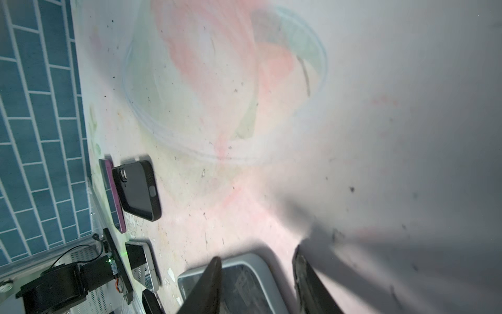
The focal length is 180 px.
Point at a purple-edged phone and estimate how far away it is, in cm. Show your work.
Position in the image: (105, 162)
Endpoints: (105, 158), (120, 232)
Span in pixels = √((120 - 105)² + (232 - 158)²) = 76 px
True span ≈ 15.0 cm
Distance = focal length · true span / span in pixels = 180 · 15.0 / 76 = 35.5 cm
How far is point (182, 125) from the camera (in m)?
0.160
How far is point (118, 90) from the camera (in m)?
0.255
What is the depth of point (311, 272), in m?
0.080
